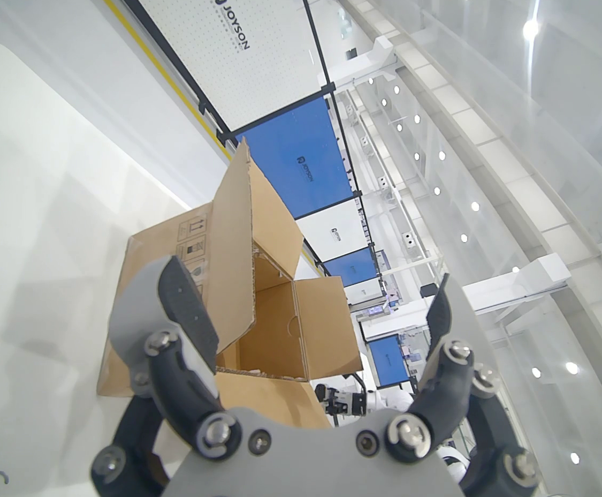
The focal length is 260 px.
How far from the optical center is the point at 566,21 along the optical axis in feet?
10.443

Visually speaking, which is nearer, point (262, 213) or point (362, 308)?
point (262, 213)

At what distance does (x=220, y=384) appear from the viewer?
263 mm

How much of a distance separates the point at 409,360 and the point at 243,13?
23.786 feet

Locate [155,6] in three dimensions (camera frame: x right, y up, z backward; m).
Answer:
(-0.983, 1.620, -1.707)

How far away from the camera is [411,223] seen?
6872 mm

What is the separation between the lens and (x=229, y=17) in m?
1.821

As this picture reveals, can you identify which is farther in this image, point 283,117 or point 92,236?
point 283,117

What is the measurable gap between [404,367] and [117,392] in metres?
6.817

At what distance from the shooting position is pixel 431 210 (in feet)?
23.119

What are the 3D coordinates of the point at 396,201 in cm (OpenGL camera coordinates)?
(265.9, 130.9, -708.4)

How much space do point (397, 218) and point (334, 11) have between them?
5.757 meters

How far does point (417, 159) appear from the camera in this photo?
7.399m

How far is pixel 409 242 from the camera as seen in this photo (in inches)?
265.64

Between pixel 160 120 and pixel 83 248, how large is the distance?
1.725 metres

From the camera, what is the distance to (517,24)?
13.144ft

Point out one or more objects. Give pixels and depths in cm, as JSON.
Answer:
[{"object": "box", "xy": [265, 301], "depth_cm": 60.8}]

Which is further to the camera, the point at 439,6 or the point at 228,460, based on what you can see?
the point at 439,6
